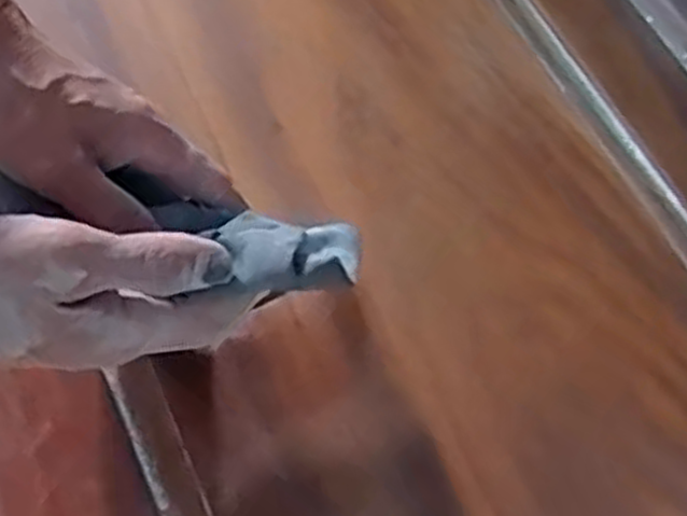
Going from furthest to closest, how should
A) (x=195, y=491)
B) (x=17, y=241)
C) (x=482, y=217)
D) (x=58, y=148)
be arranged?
(x=482, y=217), (x=195, y=491), (x=58, y=148), (x=17, y=241)

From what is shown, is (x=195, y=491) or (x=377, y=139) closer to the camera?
(x=195, y=491)

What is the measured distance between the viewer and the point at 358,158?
50.9cm

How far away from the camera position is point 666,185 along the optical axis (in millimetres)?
496

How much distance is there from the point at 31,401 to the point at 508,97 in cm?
32.6

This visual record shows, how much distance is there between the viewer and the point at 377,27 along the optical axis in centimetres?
54.2

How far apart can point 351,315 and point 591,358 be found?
0.133 metres

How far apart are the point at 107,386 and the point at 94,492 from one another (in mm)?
55

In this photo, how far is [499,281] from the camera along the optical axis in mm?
481

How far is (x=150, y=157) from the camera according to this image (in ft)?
1.215

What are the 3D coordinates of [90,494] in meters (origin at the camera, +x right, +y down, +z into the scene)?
(-0.128, 0.120, 0.447)

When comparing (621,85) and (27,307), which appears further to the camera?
(621,85)

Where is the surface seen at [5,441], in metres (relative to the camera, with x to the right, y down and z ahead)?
(-0.176, 0.095, 0.458)

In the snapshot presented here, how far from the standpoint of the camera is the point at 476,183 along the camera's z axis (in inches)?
19.77

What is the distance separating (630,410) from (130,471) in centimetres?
26.5

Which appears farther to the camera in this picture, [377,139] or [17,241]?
[377,139]

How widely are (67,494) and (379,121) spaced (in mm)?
270

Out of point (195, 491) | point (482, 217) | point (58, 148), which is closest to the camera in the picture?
point (58, 148)

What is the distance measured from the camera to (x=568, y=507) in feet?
1.414

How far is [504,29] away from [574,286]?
18.0cm

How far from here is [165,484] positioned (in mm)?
453

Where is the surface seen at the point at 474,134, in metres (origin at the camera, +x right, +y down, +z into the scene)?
(0.081, -0.077, 0.512)

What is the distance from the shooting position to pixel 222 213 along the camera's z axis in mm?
386
